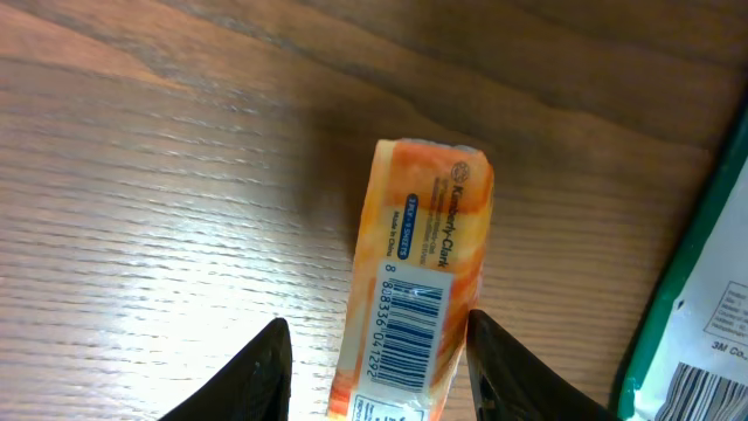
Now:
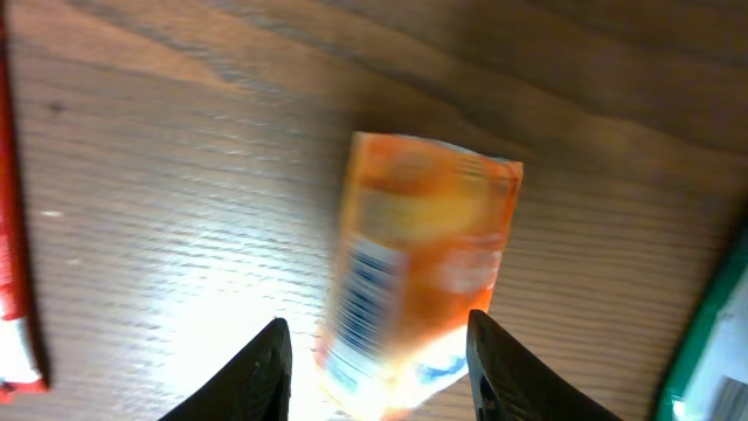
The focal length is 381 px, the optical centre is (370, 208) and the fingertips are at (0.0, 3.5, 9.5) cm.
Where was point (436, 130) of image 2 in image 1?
[390, 125]
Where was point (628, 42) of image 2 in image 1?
[582, 34]
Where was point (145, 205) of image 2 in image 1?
[75, 212]
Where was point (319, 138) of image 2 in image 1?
[267, 136]
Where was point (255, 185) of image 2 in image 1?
[199, 187]
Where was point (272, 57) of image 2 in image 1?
[211, 50]
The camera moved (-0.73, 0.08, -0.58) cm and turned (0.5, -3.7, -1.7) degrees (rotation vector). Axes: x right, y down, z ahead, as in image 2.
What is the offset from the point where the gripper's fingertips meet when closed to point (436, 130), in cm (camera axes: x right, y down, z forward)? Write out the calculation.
In image 1: (390, 125)
Lens distortion: small
Without the rotation = (390, 125) rotated by (-0.5, 3.7, 1.7) degrees = (417, 129)
Shift in x = 417 - 436 = -19 px
Pixels from centre = 417 - 370 = 47 px
Depth = (focal length · move right - pixels from centre · move ahead) / shift = (381 · (-0.73) - 47 · (-0.58)) / (-19) = (-278.13 - (-27.26)) / (-19) = -250.87 / (-19) = 13.2 cm
Right of the camera = (x - centre x) · depth / focal length = (436 - 370) · 13.2 / 381 = 2.3 cm
Down from the camera = (y - centre y) · depth / focal length = (130 - 208) · 13.2 / 381 = -2.7 cm
Offset = (right, down, depth) - fingertips = (2.3, -2.7, 13.2) - (0.0, 3.5, 9.5) = (2.3, -6.2, 3.7) cm
Between the fingers? no
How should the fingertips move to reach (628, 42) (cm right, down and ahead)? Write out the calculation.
In image 1: (582, 34)
Lens distortion: small
Without the rotation = (582, 34) rotated by (-0.5, 3.7, 1.7) degrees = (620, 38)
Shift in x = 620 - 628 = -8 px, too small to triangulate
Depth by eye ≈ 13.2 cm
Right of the camera ≈ 9.1 cm
Down from the camera ≈ -5.8 cm
Offset = (right, down, depth) - fingertips = (9.1, -5.8, 13.2) - (0.0, 3.5, 9.5) = (9.1, -9.3, 3.7) cm
Between the fingers? no
